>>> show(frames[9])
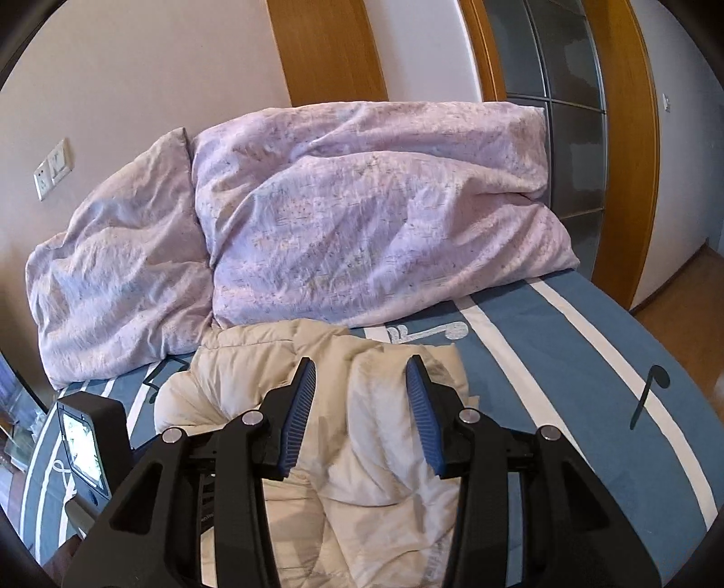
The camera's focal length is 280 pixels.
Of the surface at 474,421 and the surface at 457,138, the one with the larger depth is the surface at 457,138.
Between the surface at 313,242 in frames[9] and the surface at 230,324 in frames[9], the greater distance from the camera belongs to the surface at 230,324 in frames[9].
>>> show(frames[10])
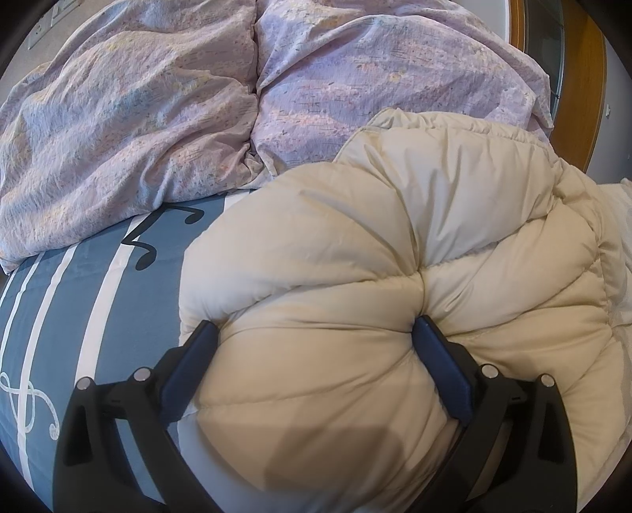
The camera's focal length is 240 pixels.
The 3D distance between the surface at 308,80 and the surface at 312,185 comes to 0.207 metres.
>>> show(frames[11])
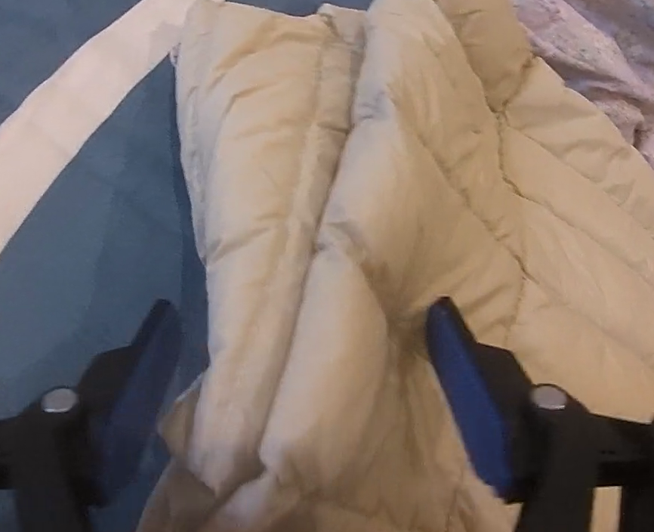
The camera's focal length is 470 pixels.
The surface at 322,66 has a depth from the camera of 0.148 metres.
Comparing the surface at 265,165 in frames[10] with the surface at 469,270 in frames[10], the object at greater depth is the surface at 265,165 in frames[10].
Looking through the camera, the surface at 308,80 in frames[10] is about 0.214 metres away.
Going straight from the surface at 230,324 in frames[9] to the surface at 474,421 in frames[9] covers 0.399 metres.
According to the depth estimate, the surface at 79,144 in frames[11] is 0.136 metres from the camera.
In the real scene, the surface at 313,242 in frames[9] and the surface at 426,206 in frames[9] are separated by 0.141 metres, point to point.
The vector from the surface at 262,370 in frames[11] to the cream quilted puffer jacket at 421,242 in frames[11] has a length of 0.058 metres.
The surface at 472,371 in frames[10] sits 0.065 metres from the camera.
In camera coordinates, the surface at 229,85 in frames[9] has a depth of 0.331 metres.
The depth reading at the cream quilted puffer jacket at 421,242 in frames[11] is 0.130 metres.
